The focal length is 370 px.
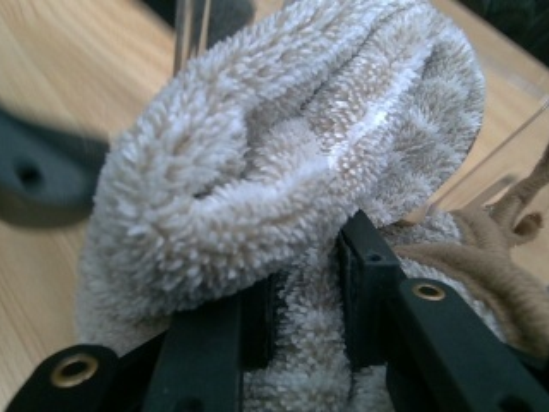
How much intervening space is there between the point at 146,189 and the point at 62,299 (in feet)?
0.35

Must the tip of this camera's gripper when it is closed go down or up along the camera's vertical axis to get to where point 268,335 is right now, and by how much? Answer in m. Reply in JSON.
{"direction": "down", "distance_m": 0.019}

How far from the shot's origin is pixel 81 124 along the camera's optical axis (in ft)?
0.62

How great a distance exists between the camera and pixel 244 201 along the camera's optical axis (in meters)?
0.07

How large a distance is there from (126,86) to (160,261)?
18.1 centimetres

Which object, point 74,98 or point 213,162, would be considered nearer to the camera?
point 213,162

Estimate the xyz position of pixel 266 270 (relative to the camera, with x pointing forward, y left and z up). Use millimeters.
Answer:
(71, 1, -12)

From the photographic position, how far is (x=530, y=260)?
0.23 metres

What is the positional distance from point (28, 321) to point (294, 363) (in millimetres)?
113

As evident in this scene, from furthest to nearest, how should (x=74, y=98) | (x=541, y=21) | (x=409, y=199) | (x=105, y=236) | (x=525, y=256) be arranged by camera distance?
(x=541, y=21), (x=525, y=256), (x=74, y=98), (x=409, y=199), (x=105, y=236)

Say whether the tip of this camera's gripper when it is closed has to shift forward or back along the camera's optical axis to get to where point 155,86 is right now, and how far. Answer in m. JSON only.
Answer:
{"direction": "forward", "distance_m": 0.105}

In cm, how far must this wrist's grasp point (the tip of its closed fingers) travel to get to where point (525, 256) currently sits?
19.0

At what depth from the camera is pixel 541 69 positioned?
0.38m

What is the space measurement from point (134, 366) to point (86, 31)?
0.23 m

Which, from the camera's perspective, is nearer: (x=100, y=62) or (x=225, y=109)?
(x=225, y=109)

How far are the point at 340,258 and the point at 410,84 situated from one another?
43mm

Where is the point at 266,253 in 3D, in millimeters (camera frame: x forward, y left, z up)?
(69, 1, -9)

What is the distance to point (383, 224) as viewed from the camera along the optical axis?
106 millimetres

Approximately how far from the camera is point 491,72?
0.35 m

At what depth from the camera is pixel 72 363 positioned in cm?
5.6

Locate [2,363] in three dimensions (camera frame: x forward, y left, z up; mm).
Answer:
(126, 94, -54)

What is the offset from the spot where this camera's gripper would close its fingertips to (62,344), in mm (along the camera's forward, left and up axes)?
(22, 84, -44)

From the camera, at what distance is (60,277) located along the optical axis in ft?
0.48

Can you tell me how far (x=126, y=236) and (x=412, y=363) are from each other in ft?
0.17

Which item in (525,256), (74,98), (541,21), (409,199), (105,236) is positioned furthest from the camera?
(541,21)

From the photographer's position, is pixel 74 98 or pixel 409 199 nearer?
pixel 409 199

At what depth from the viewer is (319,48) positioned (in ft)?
0.25
